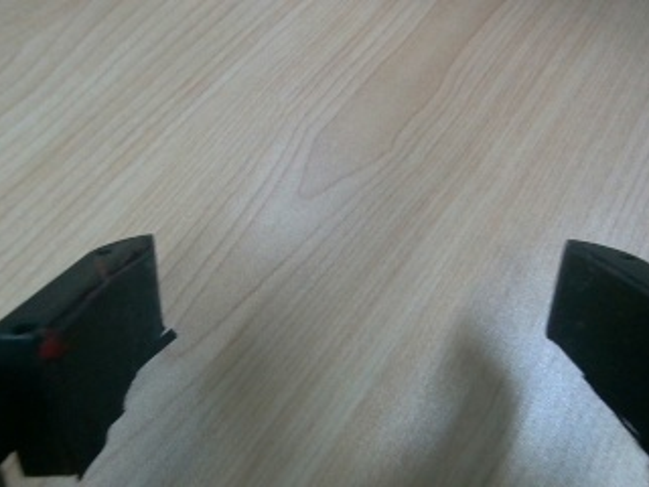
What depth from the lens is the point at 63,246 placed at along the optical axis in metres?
0.130

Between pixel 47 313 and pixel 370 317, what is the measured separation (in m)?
0.077

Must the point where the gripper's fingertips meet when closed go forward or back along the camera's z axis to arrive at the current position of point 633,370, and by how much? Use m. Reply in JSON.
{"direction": "back", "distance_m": 0.041}

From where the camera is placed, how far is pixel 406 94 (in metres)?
0.152

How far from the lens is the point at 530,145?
14.2 centimetres

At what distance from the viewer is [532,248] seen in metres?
0.126

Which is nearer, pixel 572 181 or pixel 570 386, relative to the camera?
pixel 570 386

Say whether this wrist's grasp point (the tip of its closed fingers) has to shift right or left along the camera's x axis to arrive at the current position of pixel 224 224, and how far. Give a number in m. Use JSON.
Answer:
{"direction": "left", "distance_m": 0.037}

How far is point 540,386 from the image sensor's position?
0.360ft

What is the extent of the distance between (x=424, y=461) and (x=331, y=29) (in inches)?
5.85

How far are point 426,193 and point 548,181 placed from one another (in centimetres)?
3.8

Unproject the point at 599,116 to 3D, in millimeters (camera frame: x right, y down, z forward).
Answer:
(91, -42, 146)

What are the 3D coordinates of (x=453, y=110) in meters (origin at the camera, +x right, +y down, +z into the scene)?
(0.043, -0.045, 0.148)

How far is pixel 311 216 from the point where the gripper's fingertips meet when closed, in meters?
0.027

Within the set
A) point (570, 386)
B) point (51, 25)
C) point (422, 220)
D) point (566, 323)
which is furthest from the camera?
point (51, 25)

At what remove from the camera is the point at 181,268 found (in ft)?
0.413

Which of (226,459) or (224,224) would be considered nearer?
(226,459)

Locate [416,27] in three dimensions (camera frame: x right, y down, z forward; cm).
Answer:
(3.5, -8.2, 16.7)

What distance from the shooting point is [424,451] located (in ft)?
0.341

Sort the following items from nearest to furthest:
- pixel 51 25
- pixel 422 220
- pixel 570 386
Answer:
pixel 570 386
pixel 422 220
pixel 51 25

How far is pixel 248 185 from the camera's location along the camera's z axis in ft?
0.451

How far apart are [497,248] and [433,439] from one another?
2.17 inches

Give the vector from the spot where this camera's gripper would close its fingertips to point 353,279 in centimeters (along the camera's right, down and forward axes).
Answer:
(0.1, 0.2, 1.0)

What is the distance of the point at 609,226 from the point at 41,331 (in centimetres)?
14.1

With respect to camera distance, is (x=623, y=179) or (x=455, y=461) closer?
(x=455, y=461)

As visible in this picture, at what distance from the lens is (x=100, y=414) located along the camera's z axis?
7.0 centimetres

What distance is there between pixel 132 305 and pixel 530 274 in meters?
0.101
